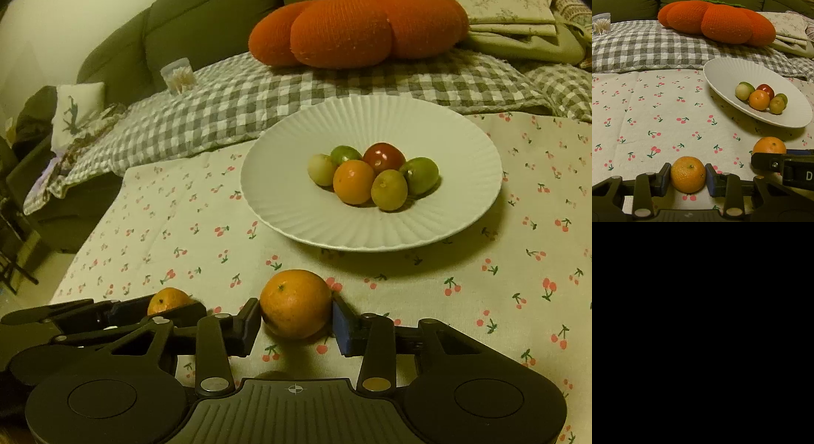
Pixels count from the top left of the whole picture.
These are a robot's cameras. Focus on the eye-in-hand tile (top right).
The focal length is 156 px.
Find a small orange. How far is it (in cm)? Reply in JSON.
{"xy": [688, 174], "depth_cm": 13.2}
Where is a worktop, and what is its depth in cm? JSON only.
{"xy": [627, 125], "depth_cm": 20.4}
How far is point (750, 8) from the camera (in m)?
0.611
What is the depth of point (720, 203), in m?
0.141
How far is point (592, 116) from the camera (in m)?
0.212
